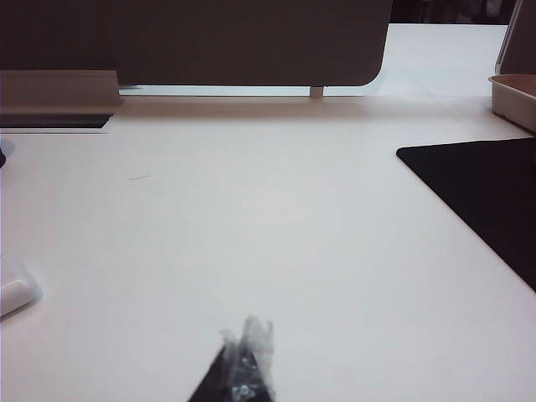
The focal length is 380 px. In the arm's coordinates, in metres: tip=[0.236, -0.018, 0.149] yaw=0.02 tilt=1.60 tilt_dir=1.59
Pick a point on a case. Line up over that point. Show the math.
Case: at (16, 294)
Where the gripper would land: below the picture
Offset right in the picture ≈ -0.169 m
Offset up in the picture ≈ 0.127 m
Picture right, in the arm's axes = (cos(yaw), sin(yaw)) = (cos(0.02), sin(0.02)) = (1.000, 0.020)
Picture up, in the arm's axes = (-sin(yaw), cos(yaw)) = (-0.020, 1.000)
Move = offset right × picture right + offset up × picture up = -0.169 × (1.000, 0.020) + 0.127 × (-0.020, 1.000) = (-0.172, 0.124) m
New position = tip + move = (0.236, -0.018) + (-0.172, 0.124) = (0.064, 0.106) m
Length of the move = √((-0.172)² + 0.124²) = 0.212 m
Lined up already (within 0.02 m)? 0.212 ≥ 0.02, so no
